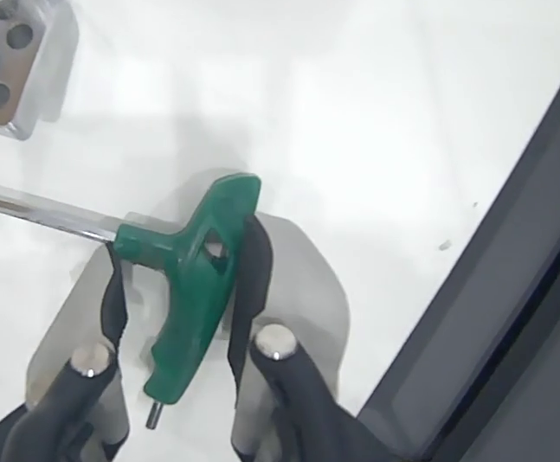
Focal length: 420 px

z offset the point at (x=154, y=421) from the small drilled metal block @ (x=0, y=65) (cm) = 5
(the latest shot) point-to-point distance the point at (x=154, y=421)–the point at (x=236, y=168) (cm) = 9
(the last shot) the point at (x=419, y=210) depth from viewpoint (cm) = 14
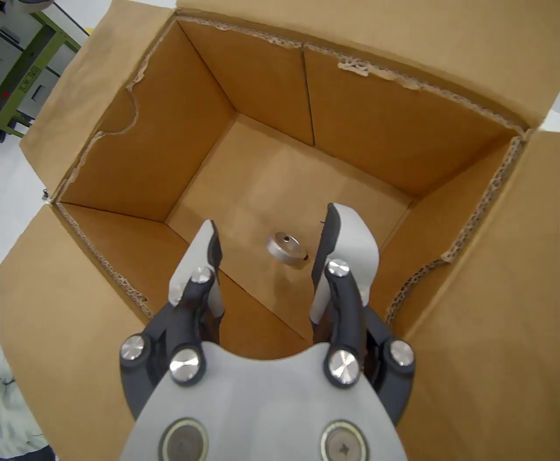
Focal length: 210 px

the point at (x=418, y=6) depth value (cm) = 11
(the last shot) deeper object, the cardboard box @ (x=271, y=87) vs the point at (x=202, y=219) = point at (x=202, y=219)
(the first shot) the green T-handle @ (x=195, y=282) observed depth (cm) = 11
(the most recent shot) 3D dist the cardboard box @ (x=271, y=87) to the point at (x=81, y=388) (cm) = 31
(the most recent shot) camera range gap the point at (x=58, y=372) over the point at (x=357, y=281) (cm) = 6
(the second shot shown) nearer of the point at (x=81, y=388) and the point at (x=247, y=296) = point at (x=81, y=388)
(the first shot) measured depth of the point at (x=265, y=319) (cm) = 9
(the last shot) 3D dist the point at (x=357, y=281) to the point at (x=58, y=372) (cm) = 23
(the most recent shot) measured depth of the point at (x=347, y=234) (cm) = 9
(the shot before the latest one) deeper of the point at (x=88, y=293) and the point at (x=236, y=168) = point at (x=236, y=168)
